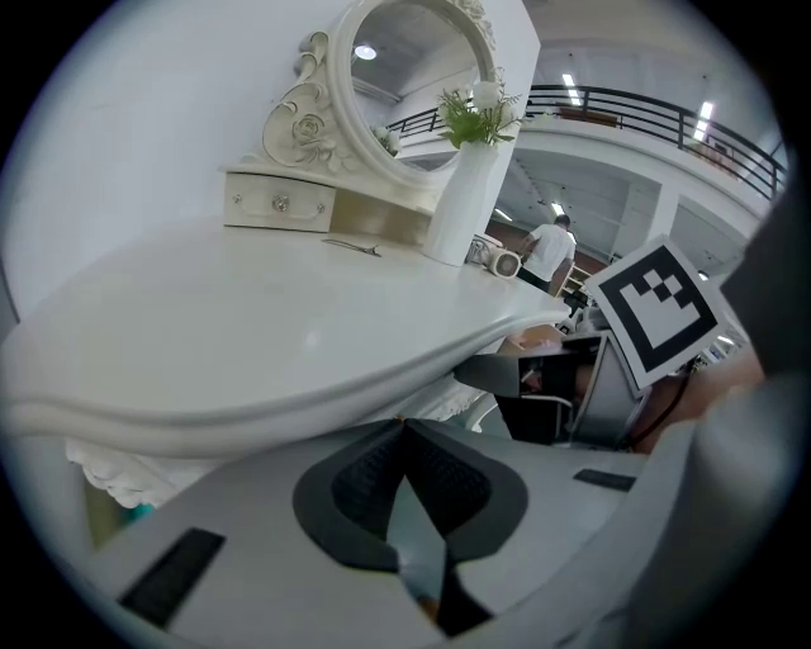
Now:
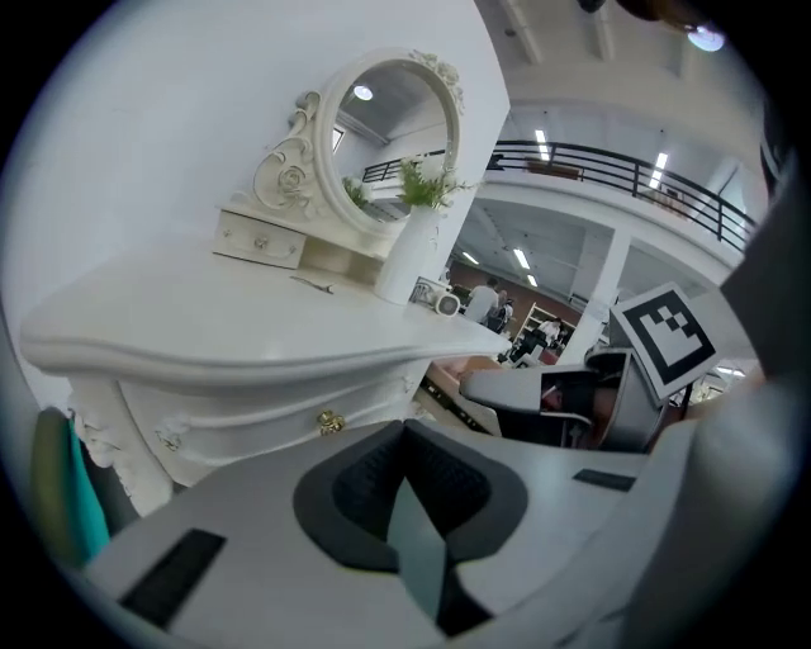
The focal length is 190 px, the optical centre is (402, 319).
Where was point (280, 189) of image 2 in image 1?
[296, 142]
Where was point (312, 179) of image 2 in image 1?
[333, 127]
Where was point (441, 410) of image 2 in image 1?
hidden
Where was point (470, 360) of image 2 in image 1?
[528, 331]
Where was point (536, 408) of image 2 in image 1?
on the gripper
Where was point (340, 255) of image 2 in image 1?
[375, 213]
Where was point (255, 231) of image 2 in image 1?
[272, 190]
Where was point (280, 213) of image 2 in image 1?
[300, 171]
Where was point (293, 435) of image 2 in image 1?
hidden
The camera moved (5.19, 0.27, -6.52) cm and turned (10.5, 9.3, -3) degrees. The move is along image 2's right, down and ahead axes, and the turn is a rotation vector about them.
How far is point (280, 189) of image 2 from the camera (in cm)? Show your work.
In image 1: (296, 142)
Lens distortion: too large to triangulate
Depth by eye ≈ 34.1 cm
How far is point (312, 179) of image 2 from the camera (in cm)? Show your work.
In image 1: (333, 127)
Lens distortion: too large to triangulate
Depth by eye ≈ 37.7 cm
